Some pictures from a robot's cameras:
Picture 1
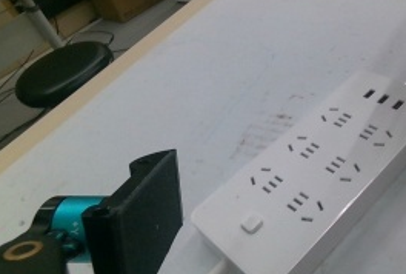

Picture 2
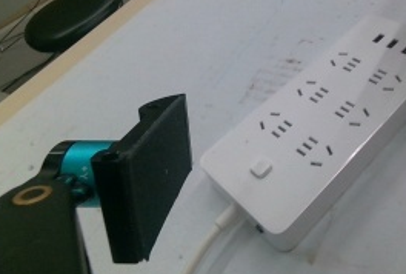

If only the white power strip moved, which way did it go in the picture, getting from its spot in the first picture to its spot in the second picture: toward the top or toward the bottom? toward the top
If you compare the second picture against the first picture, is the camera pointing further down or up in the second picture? down
